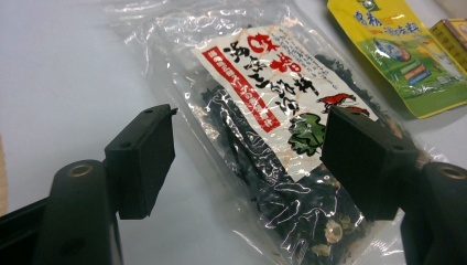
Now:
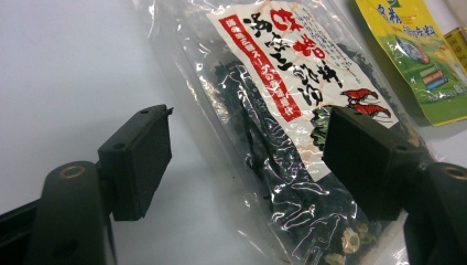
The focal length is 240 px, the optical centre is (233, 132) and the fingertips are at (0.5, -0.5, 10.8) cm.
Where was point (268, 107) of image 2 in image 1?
[248, 122]
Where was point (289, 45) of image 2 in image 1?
[266, 65]
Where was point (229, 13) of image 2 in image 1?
[211, 46]
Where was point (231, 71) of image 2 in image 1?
[214, 95]
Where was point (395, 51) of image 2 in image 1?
[375, 53]
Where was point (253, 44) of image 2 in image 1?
[233, 69]
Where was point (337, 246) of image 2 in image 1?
[321, 237]
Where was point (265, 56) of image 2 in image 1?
[244, 78]
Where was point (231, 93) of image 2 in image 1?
[216, 114]
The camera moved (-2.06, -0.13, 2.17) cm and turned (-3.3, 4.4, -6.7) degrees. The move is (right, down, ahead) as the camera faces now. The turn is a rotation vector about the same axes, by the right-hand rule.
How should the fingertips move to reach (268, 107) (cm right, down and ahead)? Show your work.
Match in image 1: (248, 122)
Lens distortion: small
Corrected for the turn = (248, 122) rotated by (3.3, -4.4, 6.7) degrees = (231, 109)
Disparity in x = 231 - 268 = -37 px
Pixels from centre = 231 - 233 = -2 px
Depth = (focal length * move right - pixels from centre * move ahead) / disparity = (240 * (-2.06) - (-2) * 2.17) / (-37) = (-494.4 - (-4.34)) / (-37) = -490.06 / (-37) = 13.2 cm
Right of the camera = (x - centre x) * depth / focal length = (268 - 233) * 13.2 / 240 = 1.9 cm
Down from the camera = (y - centre y) * depth / focal length = (107 - 132) * 13.2 / 240 = -1.4 cm
From the fingertips = (right, down, depth) - fingertips = (1.9, -1.4, 13.2) - (0.5, -0.5, 10.8) = (1.4, -0.9, 2.4) cm
Would the fingertips close on that exact spot? no
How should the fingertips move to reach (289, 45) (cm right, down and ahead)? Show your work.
Match in image 1: (266, 65)
Lens distortion: small
Corrected for the turn = (266, 65) rotated by (3.3, -4.4, 6.7) degrees = (256, 54)
Disparity in x = 256 - 289 = -33 px
Pixels from centre = 256 - 233 = 23 px
Depth = (focal length * move right - pixels from centre * move ahead) / disparity = (240 * (-2.06) - 23 * 2.17) / (-33) = (-494.4 - 49.91) / (-33) = -544.31 / (-33) = 16.5 cm
Right of the camera = (x - centre x) * depth / focal length = (289 - 233) * 16.5 / 240 = 3.9 cm
Down from the camera = (y - centre y) * depth / focal length = (45 - 132) * 16.5 / 240 = -6.0 cm
From the fingertips = (right, down, depth) - fingertips = (3.9, -6.0, 16.5) - (0.5, -0.5, 10.8) = (3.4, -5.5, 5.7) cm
Would the fingertips close on that exact spot? no
